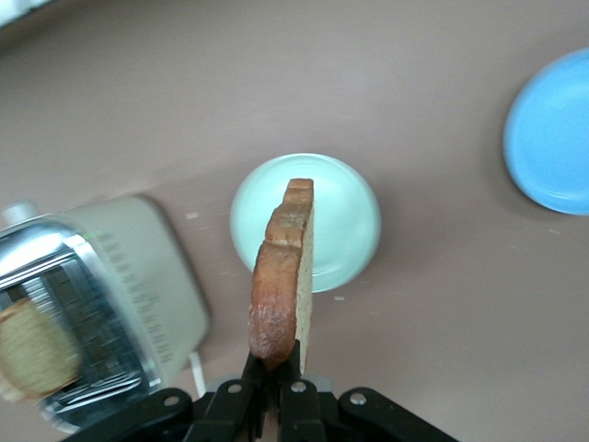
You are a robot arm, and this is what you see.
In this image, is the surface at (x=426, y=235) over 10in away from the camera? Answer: Yes.
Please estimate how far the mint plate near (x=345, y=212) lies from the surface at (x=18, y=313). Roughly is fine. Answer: Approx. 16in.
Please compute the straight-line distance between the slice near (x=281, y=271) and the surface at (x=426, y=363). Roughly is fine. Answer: Approx. 19in.
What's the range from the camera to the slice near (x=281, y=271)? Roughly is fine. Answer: Approx. 6in.
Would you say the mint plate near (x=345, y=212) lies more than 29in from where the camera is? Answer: No.
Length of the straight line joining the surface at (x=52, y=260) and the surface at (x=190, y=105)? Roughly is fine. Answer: Approx. 10in.
